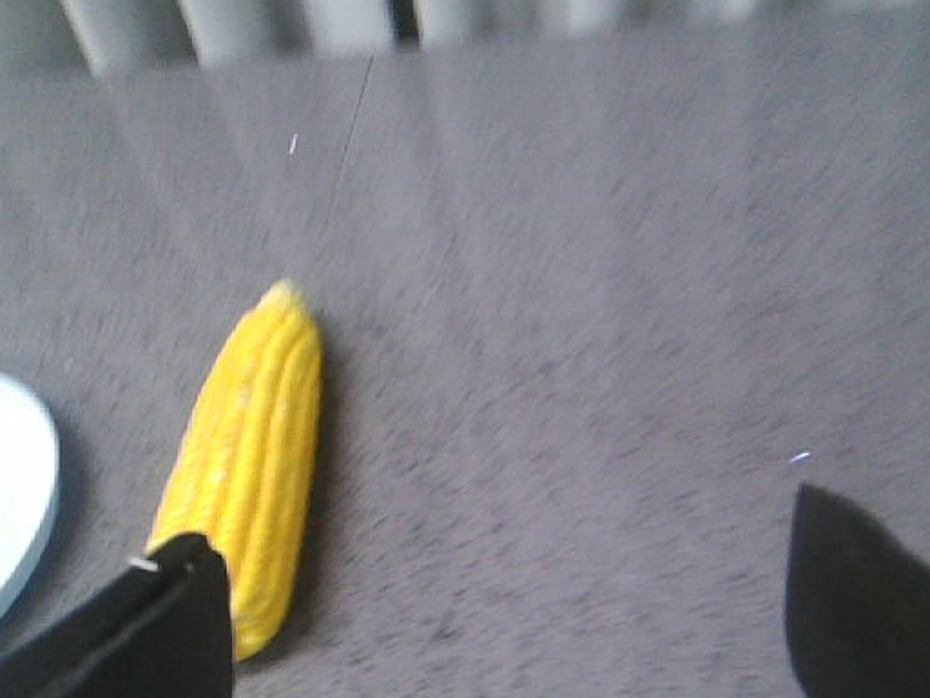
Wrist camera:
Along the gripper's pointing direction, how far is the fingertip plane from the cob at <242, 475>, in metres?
0.178 m
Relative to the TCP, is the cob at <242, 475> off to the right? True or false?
false
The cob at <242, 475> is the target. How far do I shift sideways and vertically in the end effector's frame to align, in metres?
left 0.093 m; down 0.081 m
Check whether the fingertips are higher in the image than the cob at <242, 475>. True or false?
false
